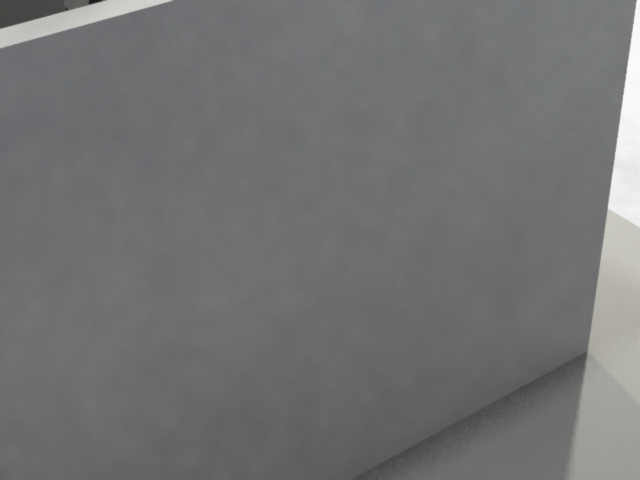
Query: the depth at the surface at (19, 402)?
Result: 33.9 cm.
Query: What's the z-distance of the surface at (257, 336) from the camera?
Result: 38.7 cm.
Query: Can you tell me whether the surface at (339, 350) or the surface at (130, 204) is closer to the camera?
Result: The surface at (130, 204).
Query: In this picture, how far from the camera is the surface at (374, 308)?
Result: 41.6 cm.
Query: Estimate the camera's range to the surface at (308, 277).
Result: 38.8 cm.
